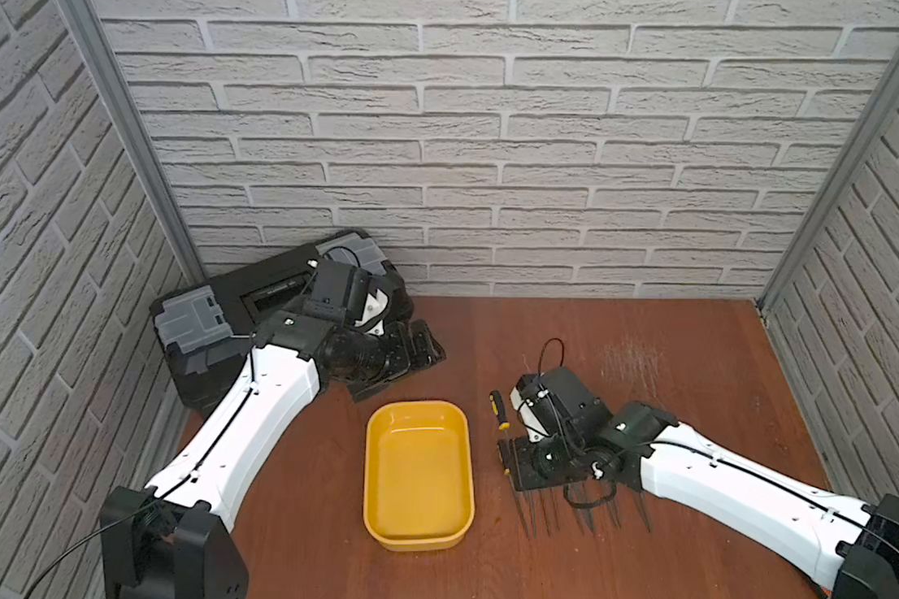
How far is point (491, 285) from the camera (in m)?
1.250
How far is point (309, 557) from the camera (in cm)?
89.4
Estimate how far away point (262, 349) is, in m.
0.572
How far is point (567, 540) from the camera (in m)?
0.913
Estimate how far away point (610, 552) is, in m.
0.900
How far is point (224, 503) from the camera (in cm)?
46.5
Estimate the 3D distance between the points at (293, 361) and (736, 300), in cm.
102.7
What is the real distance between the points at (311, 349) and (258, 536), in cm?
47.1
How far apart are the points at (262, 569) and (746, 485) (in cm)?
69.2
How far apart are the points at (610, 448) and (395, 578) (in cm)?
45.3
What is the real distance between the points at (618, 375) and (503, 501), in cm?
34.3
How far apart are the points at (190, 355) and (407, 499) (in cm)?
40.5
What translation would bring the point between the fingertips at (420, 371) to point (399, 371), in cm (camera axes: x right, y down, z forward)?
-1.9, -0.4, -10.5
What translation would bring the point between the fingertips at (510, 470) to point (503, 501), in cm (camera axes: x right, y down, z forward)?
-0.1, 7.1, 11.3
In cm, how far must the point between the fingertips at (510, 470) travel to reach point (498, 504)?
13.5
